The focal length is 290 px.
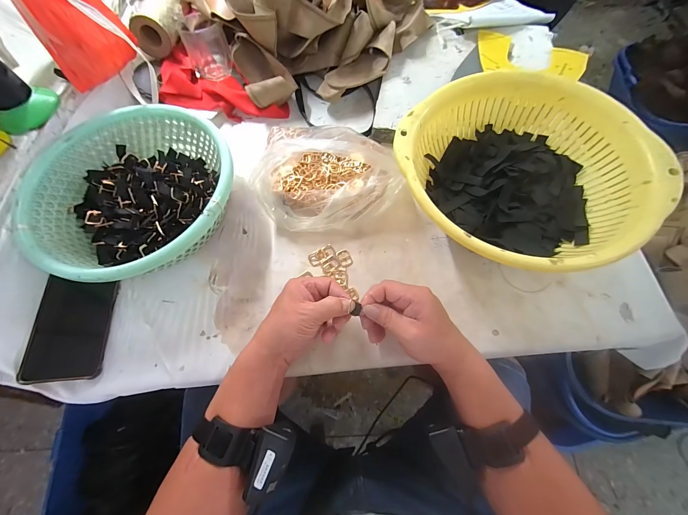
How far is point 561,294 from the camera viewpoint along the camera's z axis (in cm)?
38.6

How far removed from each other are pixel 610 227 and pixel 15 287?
0.74 meters

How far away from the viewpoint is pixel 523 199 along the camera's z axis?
40.0 centimetres

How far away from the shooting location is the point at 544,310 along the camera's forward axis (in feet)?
1.24

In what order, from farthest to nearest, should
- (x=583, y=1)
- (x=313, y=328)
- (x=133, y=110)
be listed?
1. (x=583, y=1)
2. (x=133, y=110)
3. (x=313, y=328)

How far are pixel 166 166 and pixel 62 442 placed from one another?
1.04 meters

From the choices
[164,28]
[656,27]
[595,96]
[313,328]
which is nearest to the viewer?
[313,328]

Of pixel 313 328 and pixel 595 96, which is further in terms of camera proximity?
pixel 595 96

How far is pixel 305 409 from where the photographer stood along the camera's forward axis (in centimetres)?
96.7

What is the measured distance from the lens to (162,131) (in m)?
0.46

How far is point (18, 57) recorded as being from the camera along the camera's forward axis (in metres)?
0.57

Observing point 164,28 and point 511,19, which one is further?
point 511,19

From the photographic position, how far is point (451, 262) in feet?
1.35

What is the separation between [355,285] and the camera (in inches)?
15.83

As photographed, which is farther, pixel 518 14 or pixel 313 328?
pixel 518 14

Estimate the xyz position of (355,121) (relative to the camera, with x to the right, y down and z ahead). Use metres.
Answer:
(0.021, -0.245, 0.521)

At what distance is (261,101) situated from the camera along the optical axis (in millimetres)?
505

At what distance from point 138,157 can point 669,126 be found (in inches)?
59.81

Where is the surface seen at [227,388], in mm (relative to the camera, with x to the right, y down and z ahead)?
(-122, 137, 303)

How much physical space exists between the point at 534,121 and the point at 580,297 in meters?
0.26

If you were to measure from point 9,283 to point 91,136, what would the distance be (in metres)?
0.23

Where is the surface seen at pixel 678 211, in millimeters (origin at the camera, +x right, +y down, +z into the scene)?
(625, -86, 541)

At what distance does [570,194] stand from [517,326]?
0.20 metres
